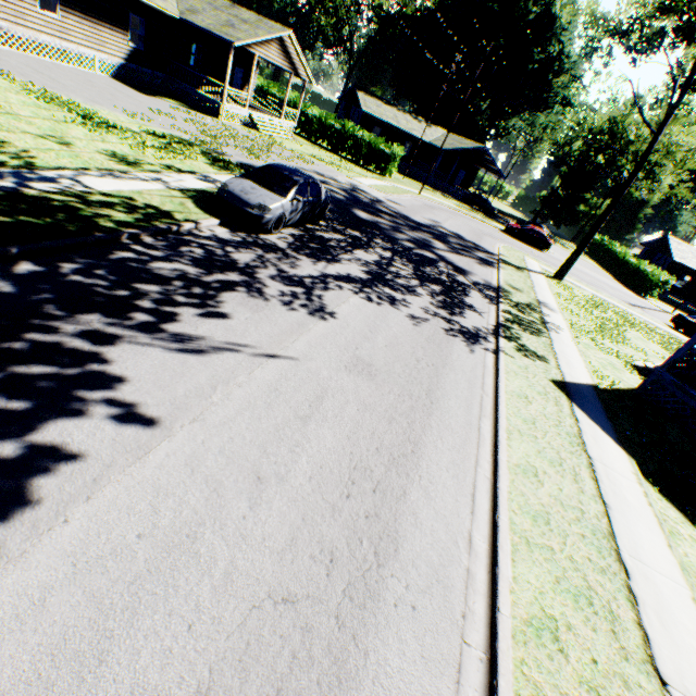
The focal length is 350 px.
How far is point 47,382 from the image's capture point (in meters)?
4.27

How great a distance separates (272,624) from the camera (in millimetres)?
3230

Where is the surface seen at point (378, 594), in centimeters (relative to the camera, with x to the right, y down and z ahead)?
(34, 269, 380)

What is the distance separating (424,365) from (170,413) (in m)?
5.45

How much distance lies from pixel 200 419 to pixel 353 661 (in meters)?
3.17

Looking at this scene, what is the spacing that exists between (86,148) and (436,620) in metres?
14.7

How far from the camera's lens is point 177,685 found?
2.71 metres

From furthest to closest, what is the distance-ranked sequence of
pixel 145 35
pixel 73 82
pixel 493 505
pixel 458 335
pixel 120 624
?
pixel 145 35, pixel 73 82, pixel 458 335, pixel 493 505, pixel 120 624

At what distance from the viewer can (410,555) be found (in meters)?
4.30

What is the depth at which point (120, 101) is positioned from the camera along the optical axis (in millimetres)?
17453

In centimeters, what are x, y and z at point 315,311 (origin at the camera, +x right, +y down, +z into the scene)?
(-75, -86, 817)

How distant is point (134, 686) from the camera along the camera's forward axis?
2619mm

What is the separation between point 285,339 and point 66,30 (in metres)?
24.6

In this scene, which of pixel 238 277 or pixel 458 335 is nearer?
pixel 238 277

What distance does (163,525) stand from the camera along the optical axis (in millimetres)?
3525

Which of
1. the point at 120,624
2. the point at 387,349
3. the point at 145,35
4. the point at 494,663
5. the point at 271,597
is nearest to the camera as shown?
the point at 120,624

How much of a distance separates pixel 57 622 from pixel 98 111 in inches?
739

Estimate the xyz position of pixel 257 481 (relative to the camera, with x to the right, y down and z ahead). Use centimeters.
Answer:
(-112, 164, 429)

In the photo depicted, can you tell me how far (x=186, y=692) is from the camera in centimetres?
270

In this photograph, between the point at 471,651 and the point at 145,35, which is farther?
the point at 145,35

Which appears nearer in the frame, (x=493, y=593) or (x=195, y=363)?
(x=493, y=593)

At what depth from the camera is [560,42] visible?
178 ft

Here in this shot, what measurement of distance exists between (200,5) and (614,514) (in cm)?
3507
